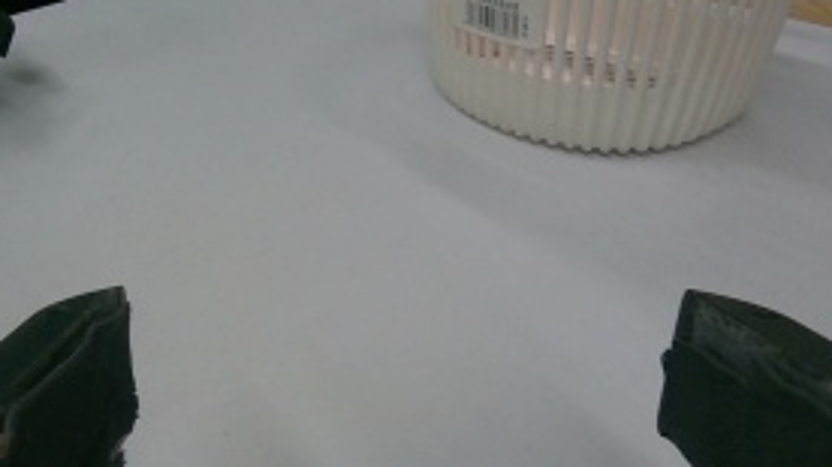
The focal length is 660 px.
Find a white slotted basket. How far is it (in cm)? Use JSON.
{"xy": [604, 25], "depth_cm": 23.6}
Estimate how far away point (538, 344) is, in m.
0.201
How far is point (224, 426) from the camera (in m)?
0.191
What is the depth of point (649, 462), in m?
0.167
